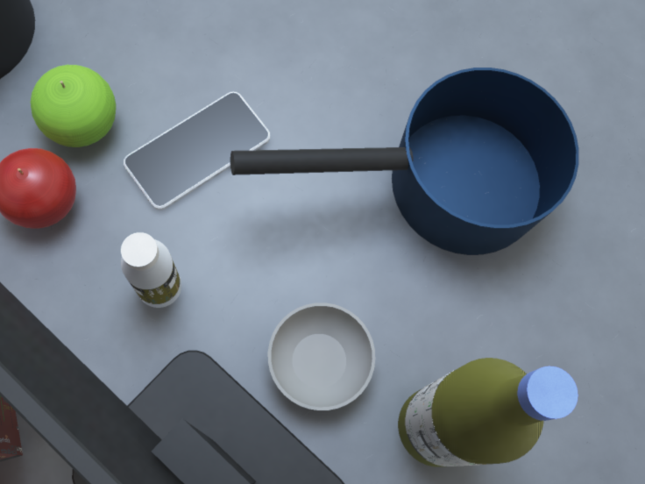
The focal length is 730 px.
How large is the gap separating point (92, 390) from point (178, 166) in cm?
35.1

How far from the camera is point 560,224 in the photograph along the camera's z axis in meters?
0.79

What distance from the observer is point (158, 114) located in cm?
78.9

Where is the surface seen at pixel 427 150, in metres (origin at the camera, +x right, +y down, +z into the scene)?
(0.114, -0.100, 0.796)

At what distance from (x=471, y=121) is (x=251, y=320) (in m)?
0.33

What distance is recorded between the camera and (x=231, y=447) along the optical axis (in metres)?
0.68

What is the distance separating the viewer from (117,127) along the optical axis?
781mm

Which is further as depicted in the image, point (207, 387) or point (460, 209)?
point (460, 209)

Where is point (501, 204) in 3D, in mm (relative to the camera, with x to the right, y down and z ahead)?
(193, -40, 782)

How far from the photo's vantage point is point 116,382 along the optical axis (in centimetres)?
69.9

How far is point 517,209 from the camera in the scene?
0.78 meters

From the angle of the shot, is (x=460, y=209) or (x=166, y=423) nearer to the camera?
(x=166, y=423)

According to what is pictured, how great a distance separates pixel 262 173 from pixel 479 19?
1.214 ft

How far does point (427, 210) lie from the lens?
70.7cm

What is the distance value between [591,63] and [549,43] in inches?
2.15

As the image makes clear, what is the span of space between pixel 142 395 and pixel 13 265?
0.19 metres

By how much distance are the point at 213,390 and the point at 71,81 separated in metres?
0.33

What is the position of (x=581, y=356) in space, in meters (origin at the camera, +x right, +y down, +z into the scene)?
(0.264, 0.116, 0.742)

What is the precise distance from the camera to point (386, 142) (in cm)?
79.9

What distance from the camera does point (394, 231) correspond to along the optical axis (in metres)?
0.77
